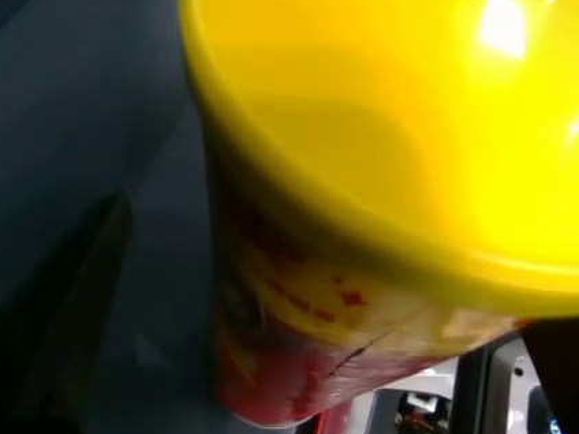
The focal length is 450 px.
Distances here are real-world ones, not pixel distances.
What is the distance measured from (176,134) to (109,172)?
51 millimetres

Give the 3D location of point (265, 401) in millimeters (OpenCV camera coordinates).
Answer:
(-8, 63, 151)

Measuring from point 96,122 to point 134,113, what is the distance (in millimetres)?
26

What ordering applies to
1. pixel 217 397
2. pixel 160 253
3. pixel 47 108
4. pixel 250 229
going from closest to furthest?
pixel 250 229 → pixel 217 397 → pixel 160 253 → pixel 47 108

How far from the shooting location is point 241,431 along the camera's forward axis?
21.3 centimetres

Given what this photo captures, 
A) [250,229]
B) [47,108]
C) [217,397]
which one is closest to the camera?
[250,229]

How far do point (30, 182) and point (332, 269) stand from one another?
269mm

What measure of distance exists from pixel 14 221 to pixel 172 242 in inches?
3.63

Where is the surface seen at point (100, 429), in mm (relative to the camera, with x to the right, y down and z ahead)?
(-89, 101, 207)

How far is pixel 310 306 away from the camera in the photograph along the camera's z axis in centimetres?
7.0

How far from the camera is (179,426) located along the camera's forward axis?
21.2cm

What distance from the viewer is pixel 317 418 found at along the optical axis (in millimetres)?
224

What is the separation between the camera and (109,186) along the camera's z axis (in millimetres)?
273

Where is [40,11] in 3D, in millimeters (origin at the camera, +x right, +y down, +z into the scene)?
(-196, -162, 349)

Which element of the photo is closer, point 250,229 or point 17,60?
point 250,229

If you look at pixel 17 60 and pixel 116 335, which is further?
pixel 17 60

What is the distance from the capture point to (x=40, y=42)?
0.331 m

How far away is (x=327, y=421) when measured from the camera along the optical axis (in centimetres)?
22.3

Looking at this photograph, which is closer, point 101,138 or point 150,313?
point 150,313

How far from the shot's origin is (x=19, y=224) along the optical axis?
254mm

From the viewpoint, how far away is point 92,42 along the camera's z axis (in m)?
0.337

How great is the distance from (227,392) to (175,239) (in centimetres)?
10.6

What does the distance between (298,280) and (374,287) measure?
0.042 ft
